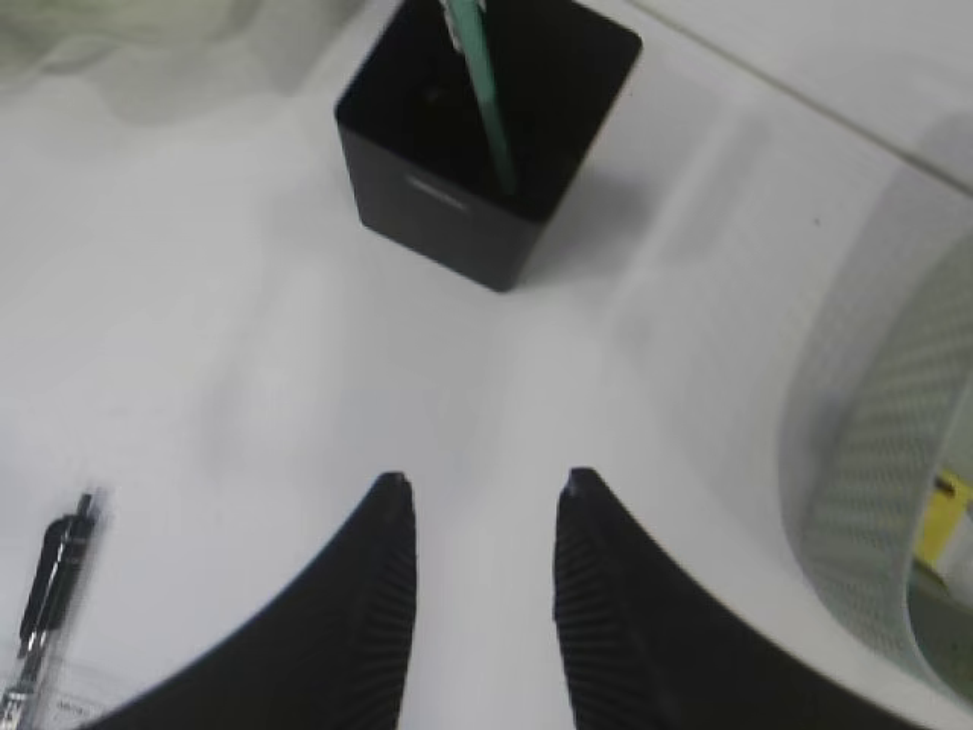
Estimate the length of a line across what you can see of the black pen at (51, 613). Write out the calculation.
True span ≈ 1.5 cm
Edge pixels: (27, 606), (65, 618)
Apparent span = √((65 − 27)² + (618 − 606)²) = 40 px
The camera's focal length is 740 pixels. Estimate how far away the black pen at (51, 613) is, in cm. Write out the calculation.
Distance = focal length × true span / apparent span = 740 × 1.5 / 40 = 27.8 cm
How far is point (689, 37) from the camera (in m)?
0.352
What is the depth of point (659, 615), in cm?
7.7
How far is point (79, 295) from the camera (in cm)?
30.9
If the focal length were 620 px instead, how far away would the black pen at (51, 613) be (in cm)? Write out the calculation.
Distance = focal length × true span / apparent span = 620 × 1.5 / 40 = 23.2 cm
